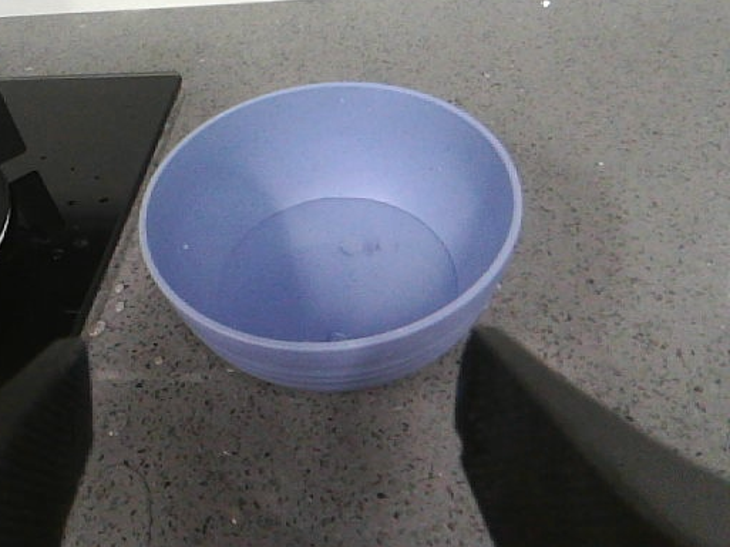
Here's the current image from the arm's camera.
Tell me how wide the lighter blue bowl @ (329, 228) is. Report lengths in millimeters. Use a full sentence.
The lighter blue bowl @ (329, 228) is roughly 139 millimeters across.

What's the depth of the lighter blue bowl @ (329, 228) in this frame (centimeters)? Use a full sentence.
The lighter blue bowl @ (329, 228) lies at roughly 34 centimeters from the camera.

